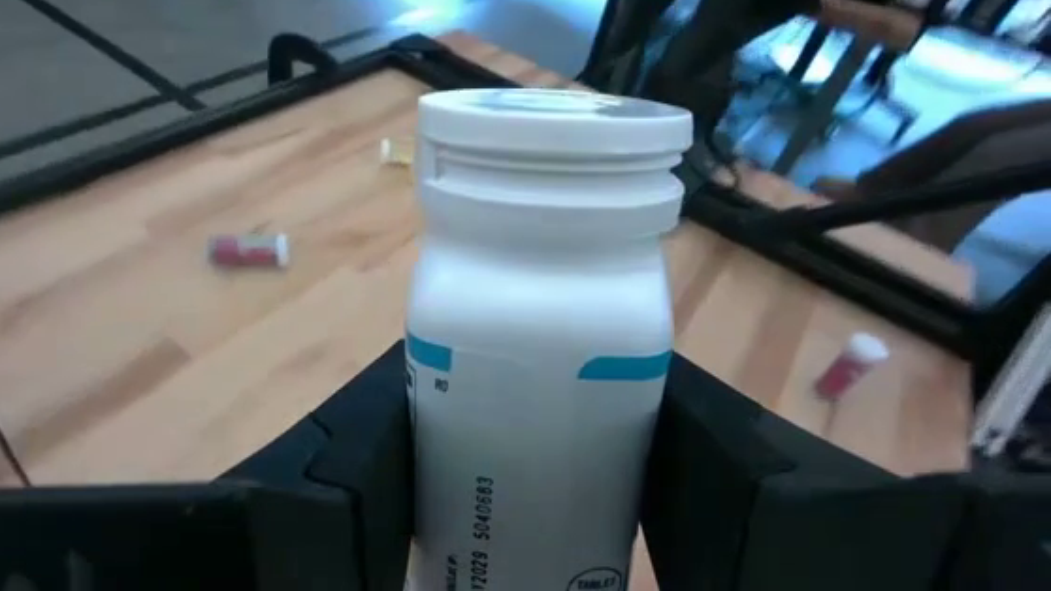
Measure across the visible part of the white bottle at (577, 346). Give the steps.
Real size ≈ 3.4 cm
Edges: (408, 336), (669, 352)
Size in pixels = √((669 - 408)² + (352 - 336)²) = 261 px
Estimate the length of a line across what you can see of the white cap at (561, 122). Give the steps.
Real size ≈ 3.3 cm
Edges: (420, 122), (690, 122)
Size in pixels = 690 - 420 = 270 px
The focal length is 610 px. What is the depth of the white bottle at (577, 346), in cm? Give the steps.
Depth = focal length · real size / size in pixels = 610 · 3.4 / 261 = 7.9 cm
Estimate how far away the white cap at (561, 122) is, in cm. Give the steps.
Depth = focal length · real size / size in pixels = 610 · 3.3 / 270 = 7.5 cm
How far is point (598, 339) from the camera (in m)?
0.07
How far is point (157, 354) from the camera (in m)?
0.43
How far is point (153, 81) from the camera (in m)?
2.24
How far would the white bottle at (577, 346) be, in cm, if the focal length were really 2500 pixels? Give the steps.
Depth = focal length · real size / size in pixels = 2500 · 3.4 / 261 = 32.6 cm
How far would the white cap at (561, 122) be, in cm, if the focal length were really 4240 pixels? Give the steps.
Depth = focal length · real size / size in pixels = 4240 · 3.3 / 270 = 51.8 cm
